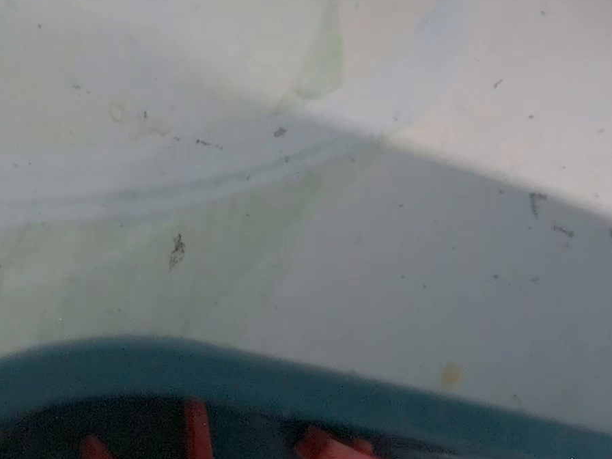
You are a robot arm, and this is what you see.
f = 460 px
**Tell me: the surface at column 401, row 86 or the surface at column 217, row 220, which is nearer the camera? Reply in plain English.**
The surface at column 217, row 220, I think.

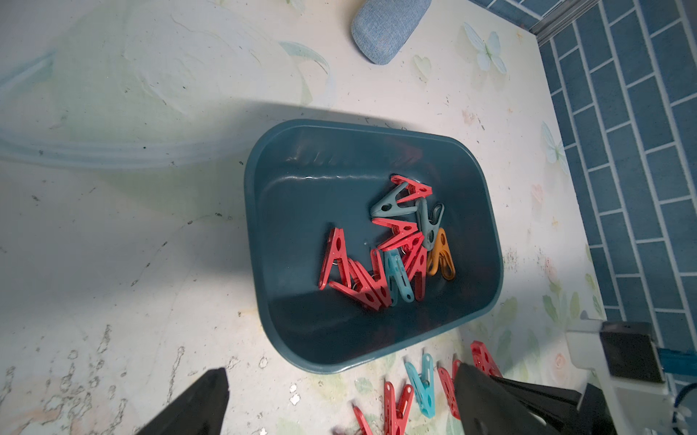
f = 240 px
**Tell me: the surface at column 591, row 247 or the surface at column 127, row 293, which is nearer the camera? Reply in plain English.**
The surface at column 127, row 293, I think.

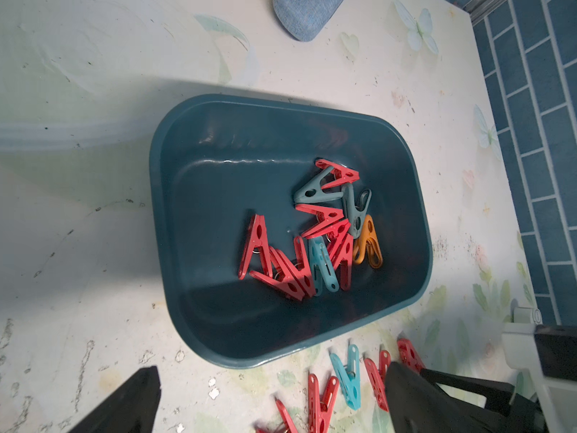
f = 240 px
**Tell me: the surface at column 489, row 366 or the surface at column 388, row 339, which is nearer the camera? Reply in plain English.**
The surface at column 388, row 339, I think.

